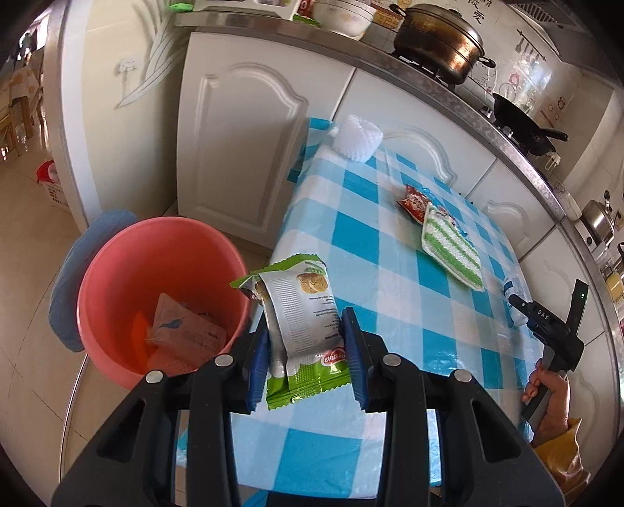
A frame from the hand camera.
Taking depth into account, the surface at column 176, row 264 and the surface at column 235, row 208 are 42 cm apart.
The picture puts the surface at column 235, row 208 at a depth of 72 cm.
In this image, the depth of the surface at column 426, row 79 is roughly 34 cm.
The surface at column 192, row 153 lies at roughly 59 cm from the camera.
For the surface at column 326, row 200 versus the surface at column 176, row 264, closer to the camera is the surface at column 326, row 200.
